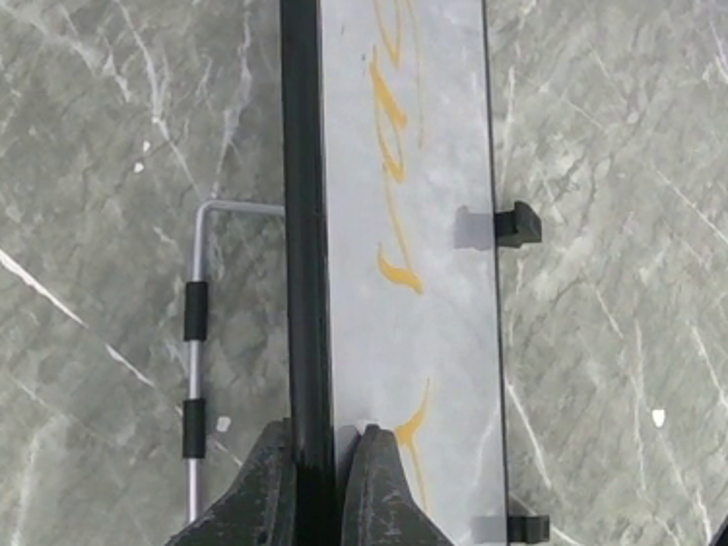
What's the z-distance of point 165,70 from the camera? approx. 0.396 meters
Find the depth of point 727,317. approx. 0.491 meters
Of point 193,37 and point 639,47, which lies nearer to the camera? point 193,37
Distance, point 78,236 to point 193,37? approx. 0.109 meters
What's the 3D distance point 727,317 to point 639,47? approx. 0.167 meters
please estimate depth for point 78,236 approx. 0.369 meters
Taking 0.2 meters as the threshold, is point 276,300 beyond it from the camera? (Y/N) Y
